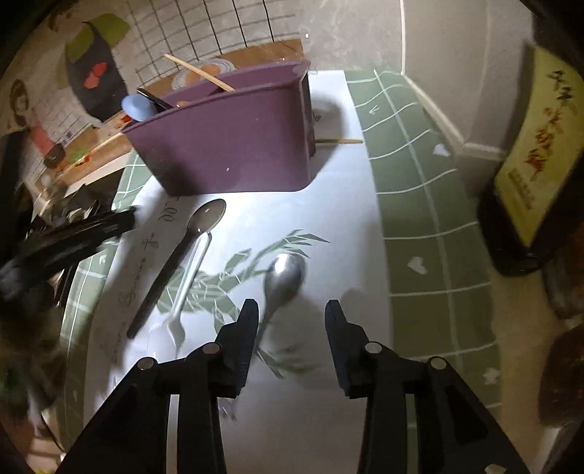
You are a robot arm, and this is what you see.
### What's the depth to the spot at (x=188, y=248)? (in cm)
19.7

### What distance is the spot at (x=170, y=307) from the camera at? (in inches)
6.6

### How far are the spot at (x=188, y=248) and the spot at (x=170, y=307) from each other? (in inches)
2.3

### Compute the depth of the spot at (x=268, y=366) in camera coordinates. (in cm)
13.4

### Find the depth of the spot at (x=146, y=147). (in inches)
6.9

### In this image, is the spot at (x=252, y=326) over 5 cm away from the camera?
Yep

